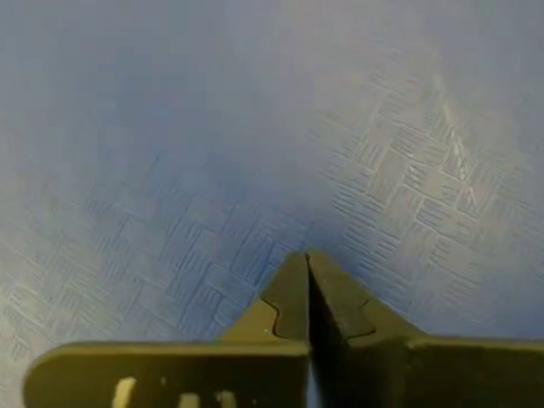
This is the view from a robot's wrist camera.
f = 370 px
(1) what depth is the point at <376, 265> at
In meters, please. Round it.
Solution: 0.09 meters
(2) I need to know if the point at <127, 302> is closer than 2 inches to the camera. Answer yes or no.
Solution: no
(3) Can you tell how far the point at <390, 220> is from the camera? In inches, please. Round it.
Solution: 4 inches
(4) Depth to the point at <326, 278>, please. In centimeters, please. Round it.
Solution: 9 centimeters
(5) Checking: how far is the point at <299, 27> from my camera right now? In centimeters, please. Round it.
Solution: 10 centimeters
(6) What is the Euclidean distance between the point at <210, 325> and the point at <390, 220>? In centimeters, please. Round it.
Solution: 5 centimeters
